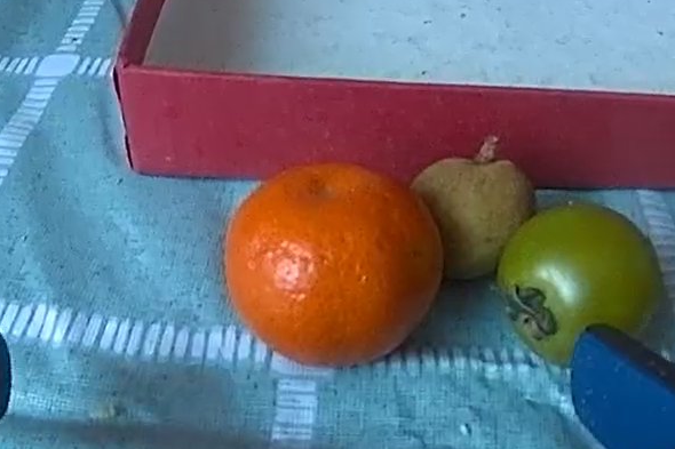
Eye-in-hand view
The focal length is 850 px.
1. How wide is the small orange @ (333, 258), so I know how far to open the claw? (Unit: m) Roughly is fine.
0.04 meters.
2. Measure the straight-line distance from the small orange @ (333, 258) to the small pear @ (479, 201).
a) 0.04 meters b) 0.02 meters
a
3. The small pear vs the small orange @ (333, 258), which is nearer the lens?
a) the small orange b) the small pear
a
4. How far are the red box @ (295, 26) and the green fruit @ (576, 269) from each other?
a) 0.67 meters b) 0.15 meters c) 0.32 meters
b
